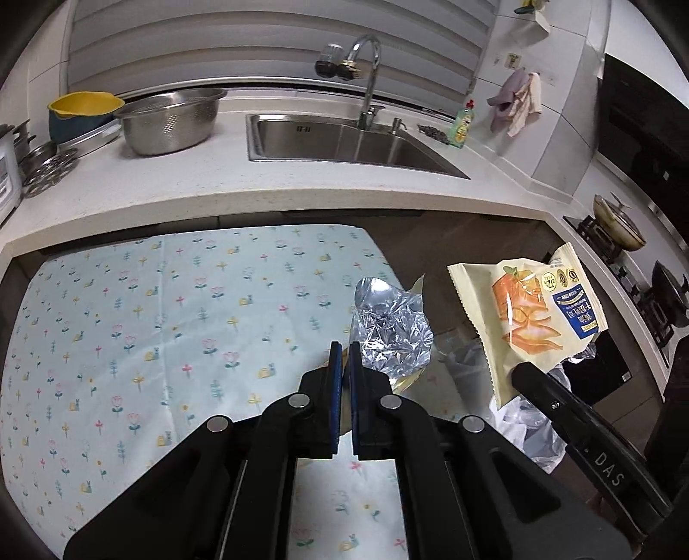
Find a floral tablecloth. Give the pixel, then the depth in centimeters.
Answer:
(150,327), 25.1 centimeters

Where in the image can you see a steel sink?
(344, 142)

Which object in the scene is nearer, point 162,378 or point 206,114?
point 162,378

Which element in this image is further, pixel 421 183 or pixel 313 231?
pixel 421 183

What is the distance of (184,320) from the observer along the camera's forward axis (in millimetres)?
270

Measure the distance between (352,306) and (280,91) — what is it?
2.647ft

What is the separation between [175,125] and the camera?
1.248 feet

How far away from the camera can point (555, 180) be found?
0.839 m

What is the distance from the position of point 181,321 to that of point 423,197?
0.466m

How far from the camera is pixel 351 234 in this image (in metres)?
0.448

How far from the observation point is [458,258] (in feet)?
2.442

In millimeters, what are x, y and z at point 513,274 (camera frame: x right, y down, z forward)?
(122, -3, 164)

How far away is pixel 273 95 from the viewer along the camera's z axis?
2.355 ft

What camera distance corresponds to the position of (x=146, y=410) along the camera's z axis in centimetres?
18.6

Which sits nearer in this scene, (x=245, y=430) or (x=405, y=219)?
(x=245, y=430)

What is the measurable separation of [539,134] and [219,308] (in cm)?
112.4

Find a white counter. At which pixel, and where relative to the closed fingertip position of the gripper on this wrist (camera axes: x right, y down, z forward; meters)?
(193,181), offset (-0.244, -0.192, 0.226)

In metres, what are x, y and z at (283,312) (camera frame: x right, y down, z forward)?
(-0.074, 0.040, 0.310)

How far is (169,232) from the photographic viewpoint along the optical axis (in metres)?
0.362

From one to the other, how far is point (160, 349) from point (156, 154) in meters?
0.422
